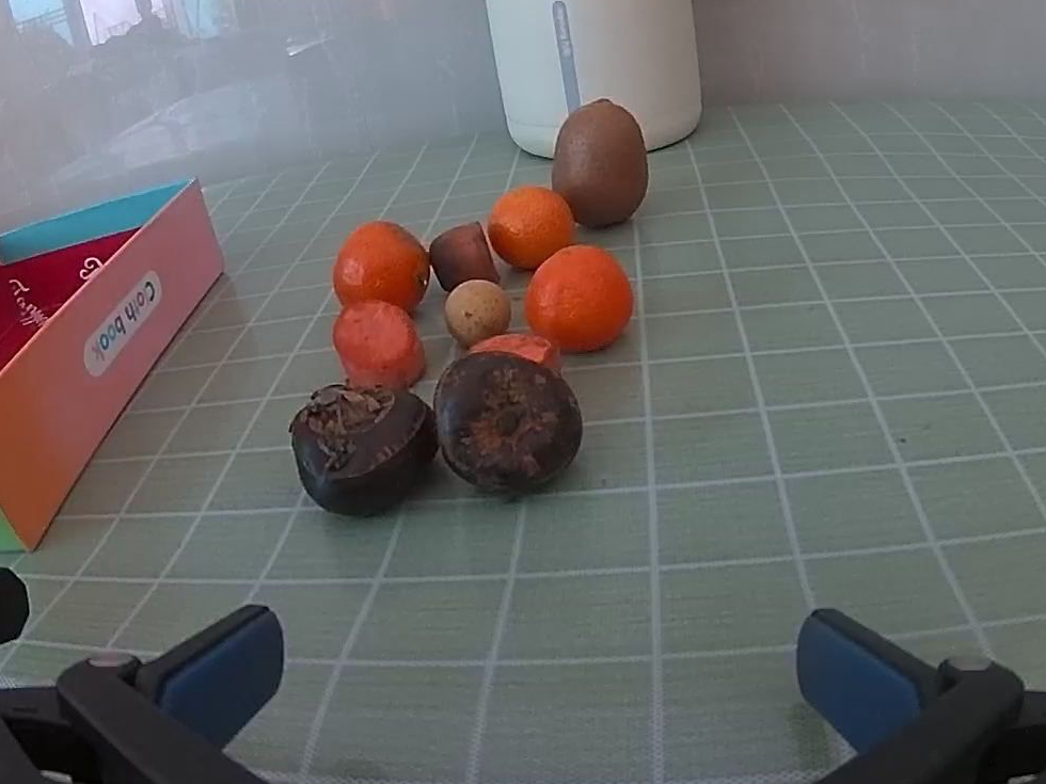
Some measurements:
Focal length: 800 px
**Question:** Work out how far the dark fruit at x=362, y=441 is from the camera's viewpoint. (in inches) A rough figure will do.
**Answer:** 9 inches.

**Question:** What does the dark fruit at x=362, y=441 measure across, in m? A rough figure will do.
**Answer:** 0.04 metres.

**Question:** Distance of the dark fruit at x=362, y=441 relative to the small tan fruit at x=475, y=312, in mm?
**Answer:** 86 millimetres.

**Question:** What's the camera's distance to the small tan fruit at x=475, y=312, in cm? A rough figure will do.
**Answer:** 29 centimetres.

